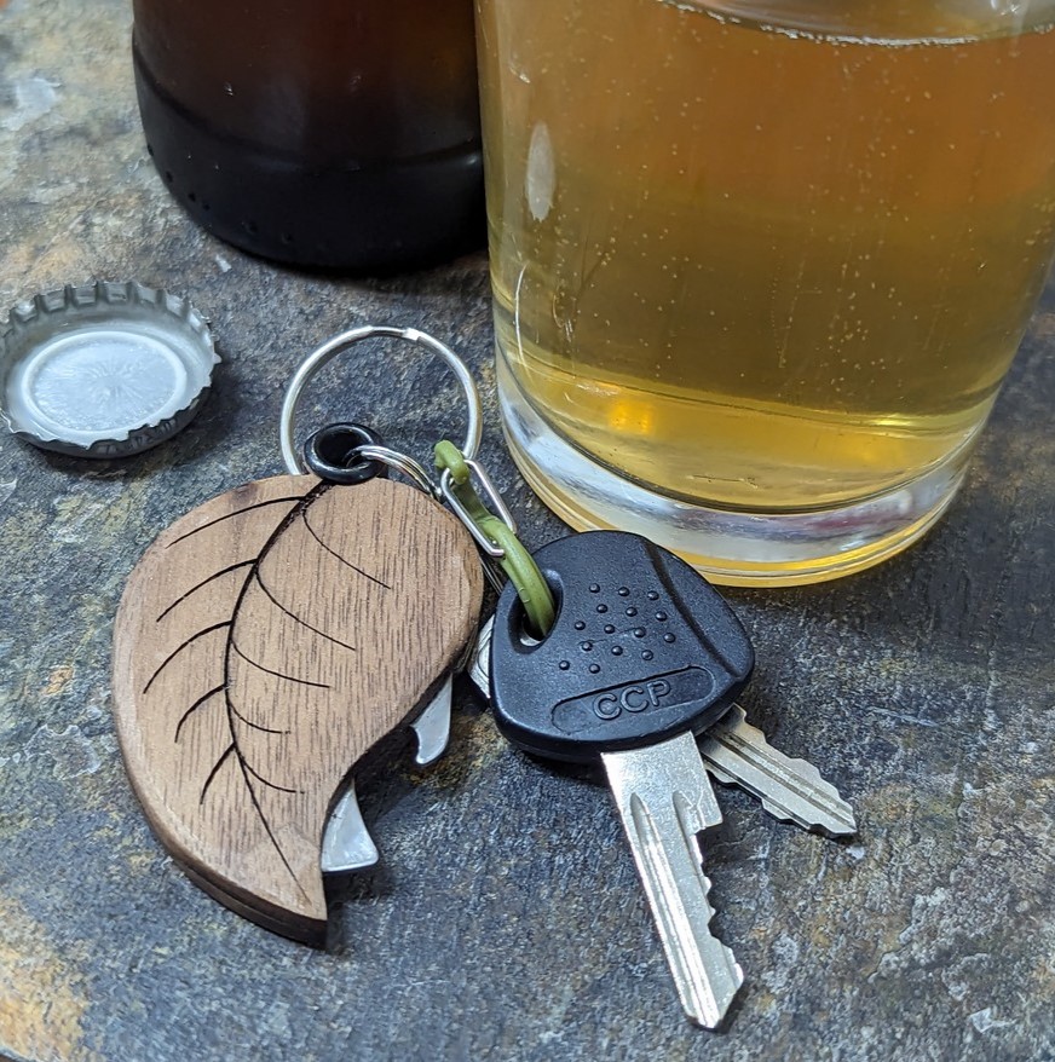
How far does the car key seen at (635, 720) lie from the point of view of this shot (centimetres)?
25.6 cm

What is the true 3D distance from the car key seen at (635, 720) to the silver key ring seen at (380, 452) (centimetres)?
5.7 cm

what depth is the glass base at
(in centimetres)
27.9 cm

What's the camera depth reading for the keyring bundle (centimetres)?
26.3 cm

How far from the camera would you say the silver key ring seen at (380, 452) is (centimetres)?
28.4 cm

